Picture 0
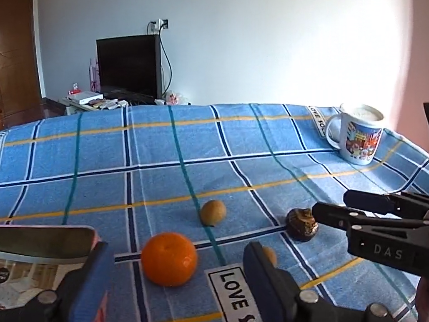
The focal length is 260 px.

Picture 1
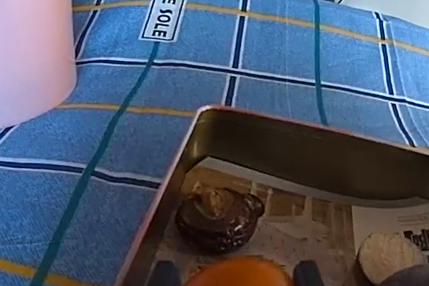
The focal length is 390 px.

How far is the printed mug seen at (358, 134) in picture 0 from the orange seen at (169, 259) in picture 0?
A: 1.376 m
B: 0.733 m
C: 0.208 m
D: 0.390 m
D
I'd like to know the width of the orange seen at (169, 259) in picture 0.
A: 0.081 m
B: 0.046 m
B
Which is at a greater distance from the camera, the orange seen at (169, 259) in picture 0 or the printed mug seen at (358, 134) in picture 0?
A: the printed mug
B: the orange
A
